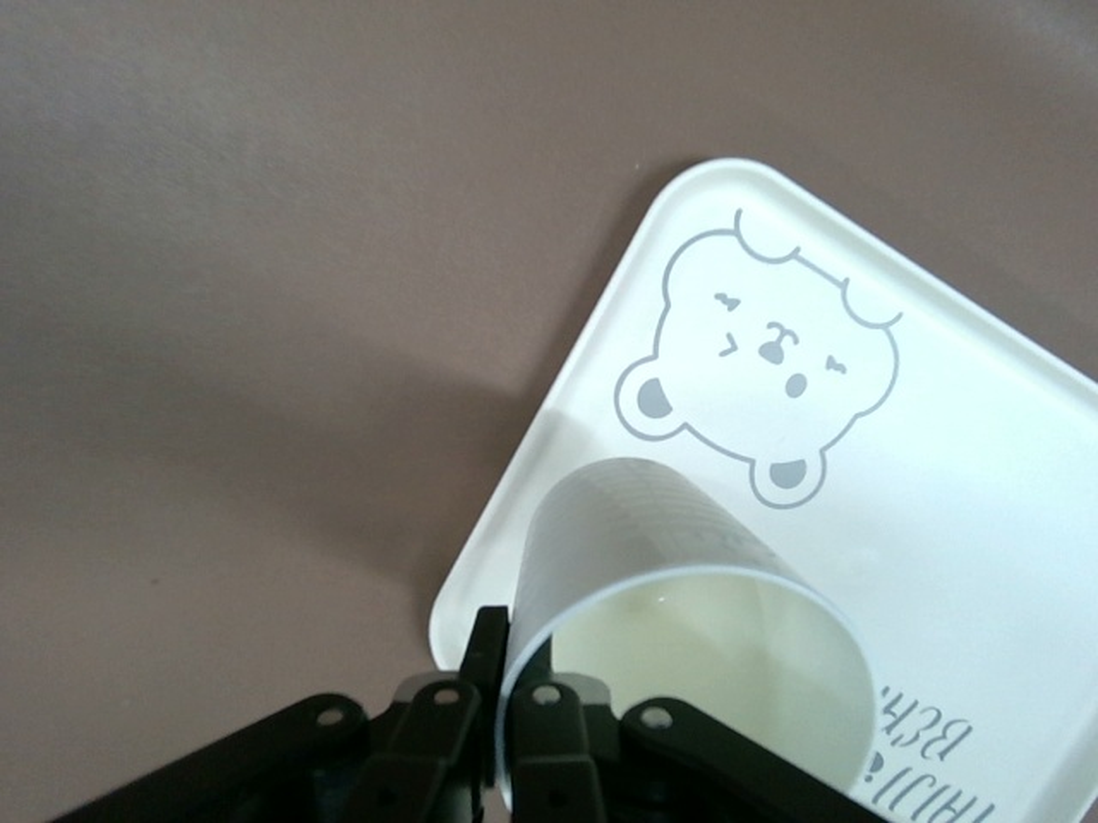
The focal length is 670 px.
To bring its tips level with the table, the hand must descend 3.5 in.
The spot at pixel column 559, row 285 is 0.0 in above the table.
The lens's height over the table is 9.4 in.
